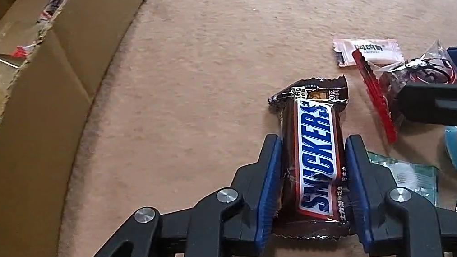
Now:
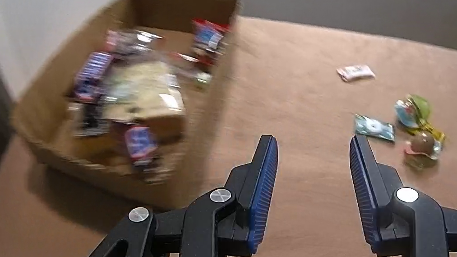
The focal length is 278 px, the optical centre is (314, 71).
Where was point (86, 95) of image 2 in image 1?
out of view
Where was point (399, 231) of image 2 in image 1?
on the gripper
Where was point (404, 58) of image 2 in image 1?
[441, 13]
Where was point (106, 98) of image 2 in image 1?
out of view
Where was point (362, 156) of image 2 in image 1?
on the gripper
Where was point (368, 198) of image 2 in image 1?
on the gripper
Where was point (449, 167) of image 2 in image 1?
out of view
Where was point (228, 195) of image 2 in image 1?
on the gripper
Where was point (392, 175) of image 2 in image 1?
on the gripper
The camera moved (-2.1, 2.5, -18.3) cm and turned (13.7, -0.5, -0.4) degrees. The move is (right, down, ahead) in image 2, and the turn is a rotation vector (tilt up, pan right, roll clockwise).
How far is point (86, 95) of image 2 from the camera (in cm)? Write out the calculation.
Match in image 1: out of view, so can't triangulate
Depth ~ 16.9 cm
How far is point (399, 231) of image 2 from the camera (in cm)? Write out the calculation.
Match in image 1: it moves with the camera, so can't triangulate
Depth ~ 6.7 cm
